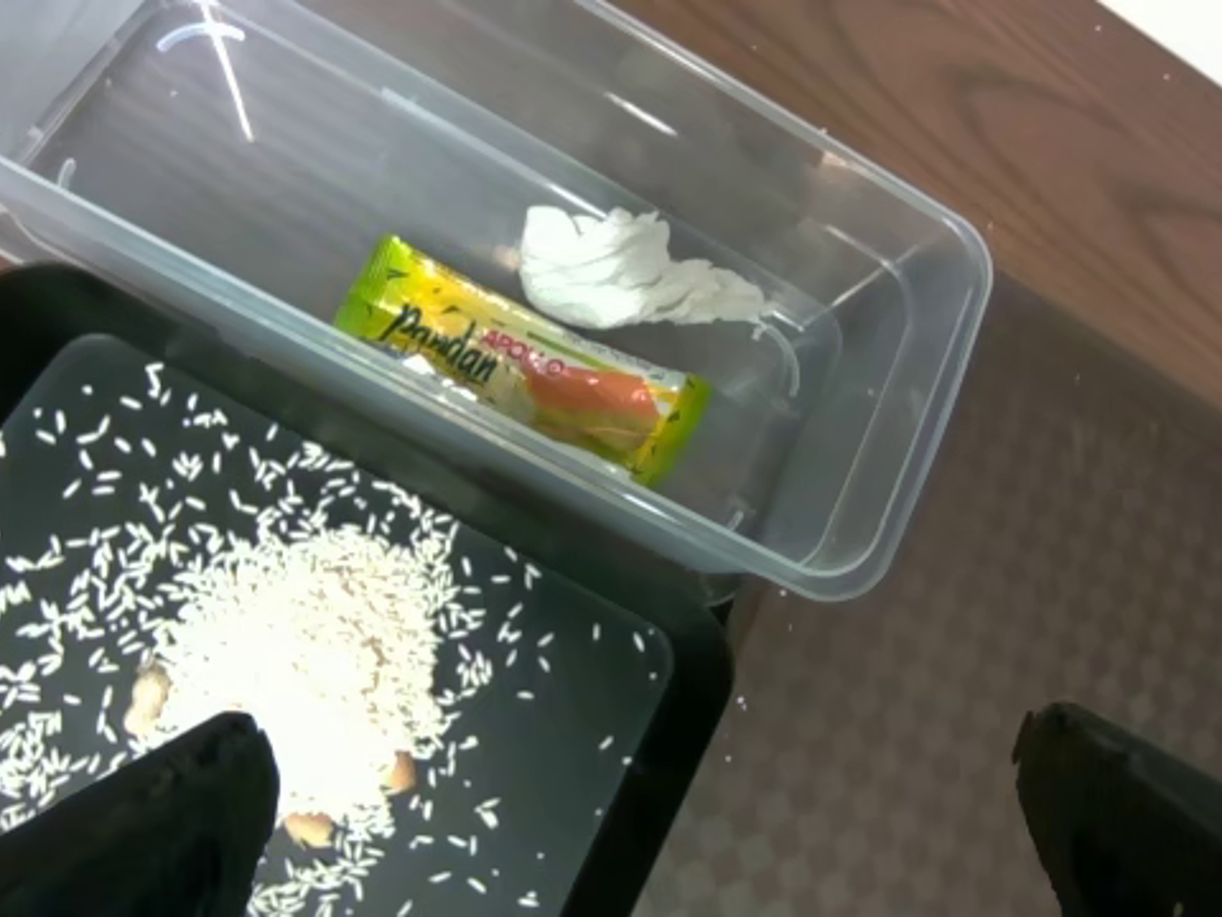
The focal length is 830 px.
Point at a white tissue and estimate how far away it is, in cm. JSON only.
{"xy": [602, 278], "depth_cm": 30.3}
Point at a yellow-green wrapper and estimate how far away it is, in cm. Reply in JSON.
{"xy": [619, 406], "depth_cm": 31.0}
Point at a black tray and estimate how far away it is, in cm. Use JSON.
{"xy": [49, 342], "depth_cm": 28.1}
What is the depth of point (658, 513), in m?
0.223
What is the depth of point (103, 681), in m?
0.269
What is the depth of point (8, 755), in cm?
25.9
